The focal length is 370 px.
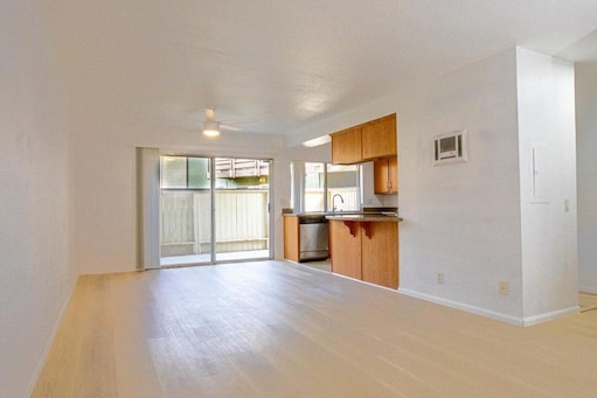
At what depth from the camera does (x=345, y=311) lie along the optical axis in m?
3.61

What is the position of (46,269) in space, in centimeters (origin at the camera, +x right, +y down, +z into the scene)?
(-192, 53, 278)

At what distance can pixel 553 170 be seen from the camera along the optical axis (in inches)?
137

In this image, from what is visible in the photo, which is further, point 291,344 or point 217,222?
point 217,222

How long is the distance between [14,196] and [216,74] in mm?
2389

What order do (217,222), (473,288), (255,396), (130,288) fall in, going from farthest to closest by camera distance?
(217,222) > (130,288) > (473,288) > (255,396)

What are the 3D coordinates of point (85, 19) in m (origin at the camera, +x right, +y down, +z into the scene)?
(-1.51, -1.28, 2.63)

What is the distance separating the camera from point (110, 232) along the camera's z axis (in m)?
5.94

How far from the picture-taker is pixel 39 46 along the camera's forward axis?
2460mm

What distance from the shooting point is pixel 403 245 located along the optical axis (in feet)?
14.3

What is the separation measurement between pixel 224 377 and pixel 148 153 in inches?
191

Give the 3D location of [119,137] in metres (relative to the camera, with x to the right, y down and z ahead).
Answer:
(-2.93, -1.01, 6.03)

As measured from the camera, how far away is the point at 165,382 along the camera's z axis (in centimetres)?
215

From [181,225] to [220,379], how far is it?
4.95 m

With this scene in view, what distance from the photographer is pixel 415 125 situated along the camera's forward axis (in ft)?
13.9

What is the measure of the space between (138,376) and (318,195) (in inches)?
241

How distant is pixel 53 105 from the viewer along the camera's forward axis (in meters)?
3.18

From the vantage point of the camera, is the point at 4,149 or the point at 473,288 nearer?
the point at 4,149

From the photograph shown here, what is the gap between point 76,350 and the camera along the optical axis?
264 cm

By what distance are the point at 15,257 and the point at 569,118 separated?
15.0 feet

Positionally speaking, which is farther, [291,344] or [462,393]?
[291,344]

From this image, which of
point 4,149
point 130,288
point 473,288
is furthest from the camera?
point 130,288

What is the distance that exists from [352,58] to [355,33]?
527 mm
